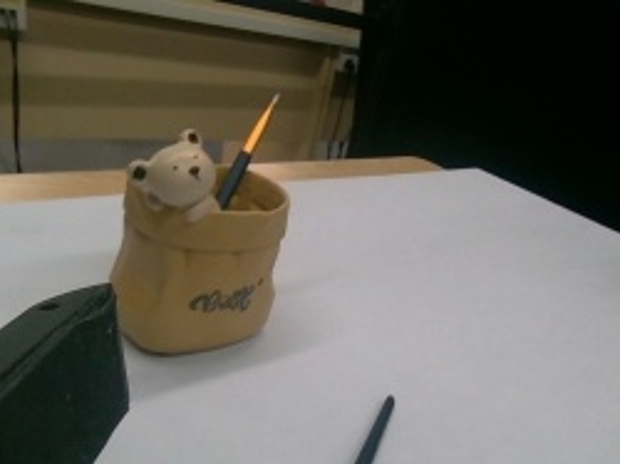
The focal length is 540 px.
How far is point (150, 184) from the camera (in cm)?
21.8
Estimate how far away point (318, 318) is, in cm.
32.6
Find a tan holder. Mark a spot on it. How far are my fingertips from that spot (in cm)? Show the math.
Where the fingertips would meet: pixel (382, 307), depth ~ 11.2 cm
Tan holder: pixel (189, 279), depth ~ 24.5 cm
Ahead = object depth - fingertip depth = 24.5 - 11.2 = 13.3 cm
Right of the fingertips ~ -7.5 cm
Down from the fingertips ~ -1.0 cm
Total distance = sqrt(ahead**2 + right**2 + down**2) = sqrt(13.3**2 + (-7.5)**2 + (-1.0)**2) = 15.3 cm
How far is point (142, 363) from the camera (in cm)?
25.6
